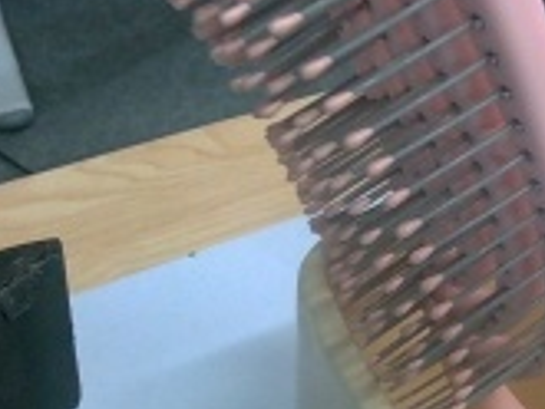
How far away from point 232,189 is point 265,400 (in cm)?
12.8

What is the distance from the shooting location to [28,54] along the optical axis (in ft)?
4.861

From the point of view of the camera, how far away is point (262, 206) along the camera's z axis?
13.57 inches

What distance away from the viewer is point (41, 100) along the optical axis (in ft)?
4.520

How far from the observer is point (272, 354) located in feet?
0.873

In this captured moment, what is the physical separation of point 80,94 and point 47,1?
0.339 metres

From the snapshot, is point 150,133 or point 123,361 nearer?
point 123,361

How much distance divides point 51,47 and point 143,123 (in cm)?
31.3

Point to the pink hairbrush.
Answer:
(404, 130)

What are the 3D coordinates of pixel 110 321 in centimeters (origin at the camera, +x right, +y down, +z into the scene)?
(-6.0, 4.5, 27.9)

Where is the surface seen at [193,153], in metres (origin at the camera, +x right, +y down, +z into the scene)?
(-0.039, -0.026, 0.375)

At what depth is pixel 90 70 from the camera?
1.440m

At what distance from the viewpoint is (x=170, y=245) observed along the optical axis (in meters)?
0.329

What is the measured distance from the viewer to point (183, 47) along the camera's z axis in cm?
148.8

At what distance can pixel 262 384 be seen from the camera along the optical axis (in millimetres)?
257

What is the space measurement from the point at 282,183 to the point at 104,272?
9.4cm
